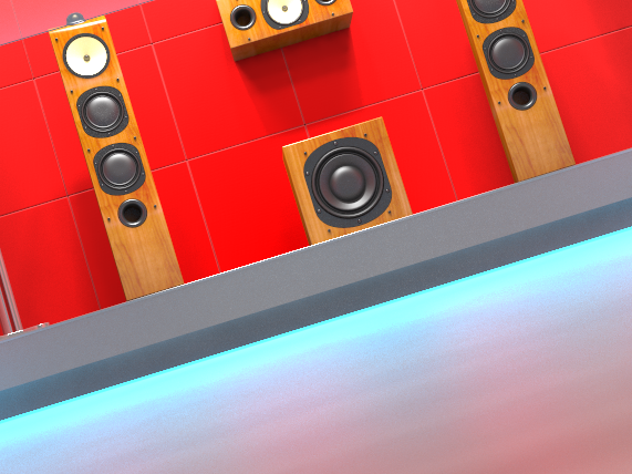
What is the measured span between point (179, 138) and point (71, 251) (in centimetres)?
63

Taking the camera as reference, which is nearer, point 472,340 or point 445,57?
point 472,340

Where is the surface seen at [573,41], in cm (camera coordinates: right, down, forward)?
(105, -80, 401)

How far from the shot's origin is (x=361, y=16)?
3.99m

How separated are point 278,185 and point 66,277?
36.3 inches

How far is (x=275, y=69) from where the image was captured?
157 inches

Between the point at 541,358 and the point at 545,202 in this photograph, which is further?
the point at 545,202

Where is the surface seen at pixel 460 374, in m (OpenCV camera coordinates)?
(0.17, 0.16, 1.18)

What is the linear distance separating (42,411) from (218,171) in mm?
1271

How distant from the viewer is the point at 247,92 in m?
3.97

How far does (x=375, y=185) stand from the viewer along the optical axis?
11.0ft

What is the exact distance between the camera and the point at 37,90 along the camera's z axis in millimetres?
3954

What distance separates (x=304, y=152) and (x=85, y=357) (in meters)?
0.99

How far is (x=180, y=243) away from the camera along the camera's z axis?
3936 millimetres

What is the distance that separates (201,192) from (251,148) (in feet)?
0.87

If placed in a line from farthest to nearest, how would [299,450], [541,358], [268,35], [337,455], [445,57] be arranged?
[445,57] → [268,35] → [541,358] → [299,450] → [337,455]

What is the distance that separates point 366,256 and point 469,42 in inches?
41.2

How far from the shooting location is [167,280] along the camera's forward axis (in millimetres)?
3390

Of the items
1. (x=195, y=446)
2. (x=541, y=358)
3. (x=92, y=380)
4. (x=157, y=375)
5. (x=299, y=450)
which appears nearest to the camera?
(x=299, y=450)

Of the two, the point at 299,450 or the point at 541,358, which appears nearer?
the point at 299,450

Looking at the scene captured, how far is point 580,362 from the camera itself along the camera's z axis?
101 cm

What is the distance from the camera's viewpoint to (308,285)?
10.3 ft

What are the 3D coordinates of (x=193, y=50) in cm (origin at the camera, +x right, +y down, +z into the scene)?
(-50, -76, 397)
